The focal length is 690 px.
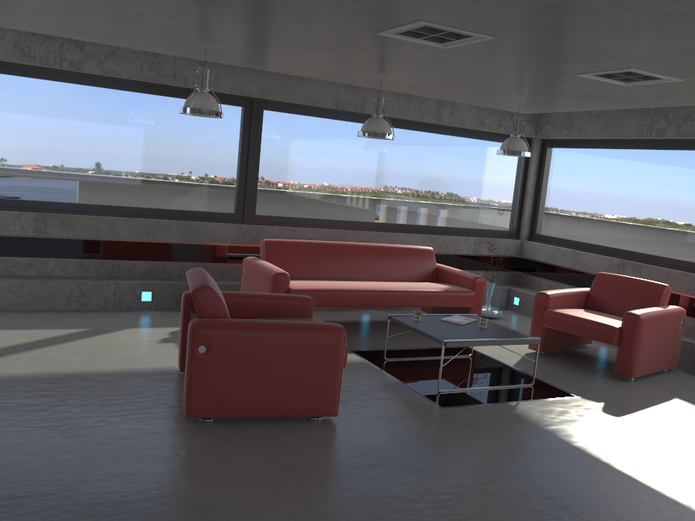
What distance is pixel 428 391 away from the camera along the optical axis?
18.4ft

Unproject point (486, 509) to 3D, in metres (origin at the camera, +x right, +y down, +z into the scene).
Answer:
(0.74, 1.33, 3.64)

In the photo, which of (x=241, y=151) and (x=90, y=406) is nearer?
(x=90, y=406)

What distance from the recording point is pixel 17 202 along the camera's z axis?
23.7 ft

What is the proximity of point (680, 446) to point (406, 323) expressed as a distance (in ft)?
7.79

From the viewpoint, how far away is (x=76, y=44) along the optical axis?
7.14m

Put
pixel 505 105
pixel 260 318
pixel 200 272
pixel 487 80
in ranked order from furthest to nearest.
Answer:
pixel 505 105 > pixel 487 80 > pixel 260 318 > pixel 200 272

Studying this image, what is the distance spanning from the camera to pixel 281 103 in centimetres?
826

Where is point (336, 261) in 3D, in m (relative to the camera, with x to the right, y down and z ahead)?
(-0.12, 0.01, 7.86)

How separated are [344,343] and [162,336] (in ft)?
8.36

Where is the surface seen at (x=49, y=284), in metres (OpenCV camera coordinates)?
(-3.05, 0.24, 7.08)

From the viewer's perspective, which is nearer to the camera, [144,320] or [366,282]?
[144,320]

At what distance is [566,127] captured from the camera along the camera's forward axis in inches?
368

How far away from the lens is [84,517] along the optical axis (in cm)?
321

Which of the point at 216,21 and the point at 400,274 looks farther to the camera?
the point at 400,274

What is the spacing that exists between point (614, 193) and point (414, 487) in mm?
6227

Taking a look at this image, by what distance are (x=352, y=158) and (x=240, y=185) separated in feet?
5.07

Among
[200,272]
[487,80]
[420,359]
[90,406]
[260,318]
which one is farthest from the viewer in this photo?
[420,359]

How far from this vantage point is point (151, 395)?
4.90 m

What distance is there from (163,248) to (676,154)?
6.06 meters

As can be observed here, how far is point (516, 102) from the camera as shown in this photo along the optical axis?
7489 millimetres

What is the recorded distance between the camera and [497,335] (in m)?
5.96

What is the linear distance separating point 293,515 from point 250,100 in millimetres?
5728
